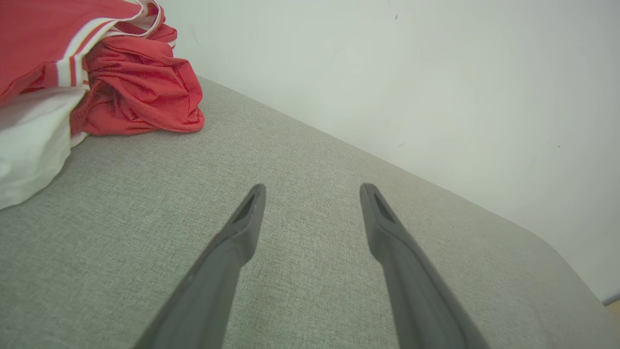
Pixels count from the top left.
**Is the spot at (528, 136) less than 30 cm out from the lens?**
no

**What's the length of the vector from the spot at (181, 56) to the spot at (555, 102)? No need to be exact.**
94 cm

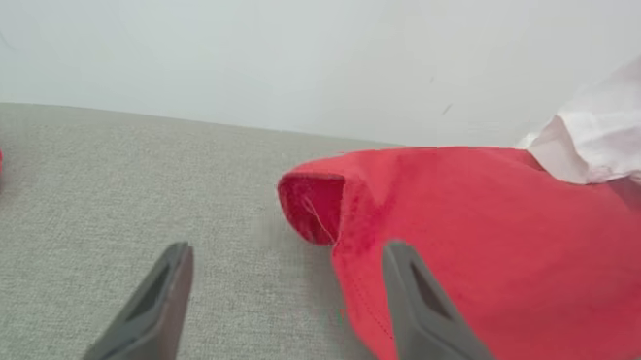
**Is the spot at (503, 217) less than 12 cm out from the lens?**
no

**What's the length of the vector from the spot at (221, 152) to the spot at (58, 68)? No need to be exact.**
35 cm

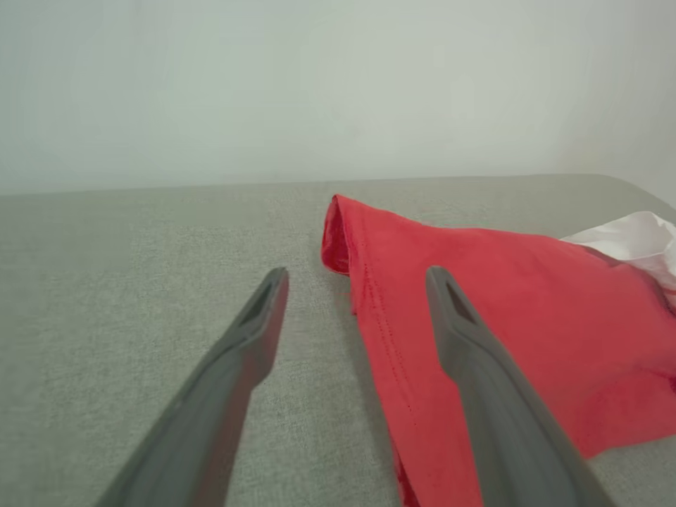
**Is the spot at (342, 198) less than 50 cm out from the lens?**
yes

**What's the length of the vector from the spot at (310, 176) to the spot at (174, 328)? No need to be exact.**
40 cm

